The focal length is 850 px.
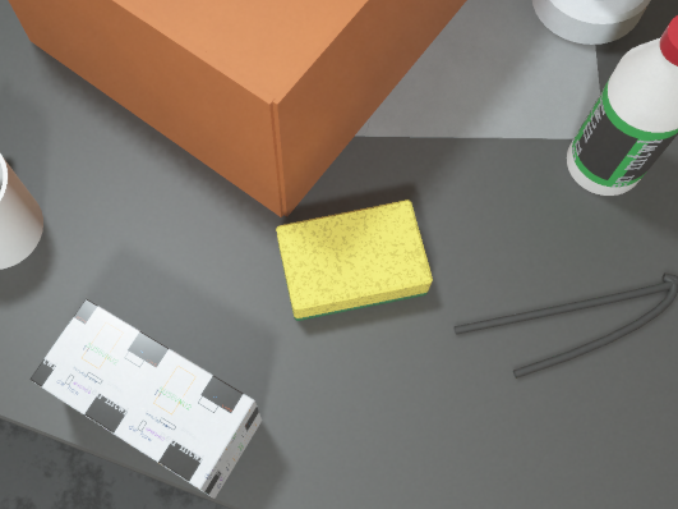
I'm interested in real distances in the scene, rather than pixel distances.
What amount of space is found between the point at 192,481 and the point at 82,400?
0.086 meters

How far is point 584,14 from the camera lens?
0.674 meters

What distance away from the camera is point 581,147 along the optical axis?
63.3cm

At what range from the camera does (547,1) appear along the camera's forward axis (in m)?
0.687

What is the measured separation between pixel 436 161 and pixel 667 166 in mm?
173

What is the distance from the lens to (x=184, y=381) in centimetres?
52.4

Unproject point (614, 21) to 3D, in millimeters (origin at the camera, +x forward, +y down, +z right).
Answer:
(675, -179, 211)

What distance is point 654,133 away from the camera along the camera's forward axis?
1.864 feet

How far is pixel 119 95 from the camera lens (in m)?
0.660

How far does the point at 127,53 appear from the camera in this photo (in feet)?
1.874

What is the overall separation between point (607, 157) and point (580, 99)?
93 millimetres

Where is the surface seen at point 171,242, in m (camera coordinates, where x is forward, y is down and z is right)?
(0.638, -0.009, -0.128)

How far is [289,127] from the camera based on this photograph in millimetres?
530

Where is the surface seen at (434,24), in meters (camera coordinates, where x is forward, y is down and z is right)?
(0.678, -0.180, 0.074)

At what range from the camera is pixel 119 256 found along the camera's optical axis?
2.078ft
